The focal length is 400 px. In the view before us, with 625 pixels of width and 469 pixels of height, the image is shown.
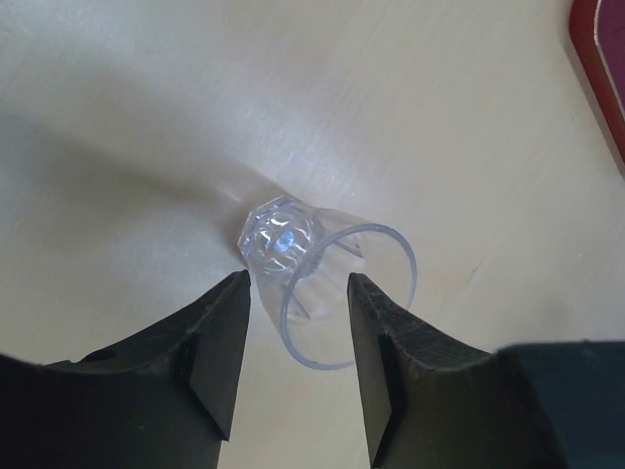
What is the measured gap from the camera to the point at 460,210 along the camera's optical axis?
0.275 metres

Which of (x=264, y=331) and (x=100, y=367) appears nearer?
(x=100, y=367)

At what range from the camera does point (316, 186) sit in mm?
211

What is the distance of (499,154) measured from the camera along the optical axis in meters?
0.276

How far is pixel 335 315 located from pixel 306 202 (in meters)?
0.080

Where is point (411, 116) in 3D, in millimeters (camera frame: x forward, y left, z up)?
(226, -57, 68)

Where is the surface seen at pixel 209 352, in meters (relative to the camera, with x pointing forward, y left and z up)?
(0.096, 0.025, -0.029)

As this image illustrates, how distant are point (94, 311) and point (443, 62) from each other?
22.3cm

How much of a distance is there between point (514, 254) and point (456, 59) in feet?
0.584

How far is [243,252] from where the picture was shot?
0.203m

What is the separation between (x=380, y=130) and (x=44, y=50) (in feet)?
0.508

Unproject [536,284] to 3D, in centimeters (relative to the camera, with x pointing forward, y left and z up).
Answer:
(36.5, -21.0, -4.7)

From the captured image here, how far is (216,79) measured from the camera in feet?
0.554

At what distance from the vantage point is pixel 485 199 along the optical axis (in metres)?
0.285

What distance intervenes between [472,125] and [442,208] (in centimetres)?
5.6

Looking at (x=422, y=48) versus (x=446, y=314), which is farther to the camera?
(x=446, y=314)

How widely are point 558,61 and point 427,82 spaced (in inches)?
4.80

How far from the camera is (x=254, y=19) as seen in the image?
0.552ft

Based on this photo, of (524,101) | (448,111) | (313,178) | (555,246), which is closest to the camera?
(313,178)

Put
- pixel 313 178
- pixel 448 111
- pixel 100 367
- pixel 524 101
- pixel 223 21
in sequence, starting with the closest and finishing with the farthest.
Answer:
pixel 100 367 < pixel 223 21 < pixel 313 178 < pixel 448 111 < pixel 524 101

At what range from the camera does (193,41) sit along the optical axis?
0.160 m

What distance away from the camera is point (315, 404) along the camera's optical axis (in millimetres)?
271

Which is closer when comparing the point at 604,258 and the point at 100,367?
the point at 100,367
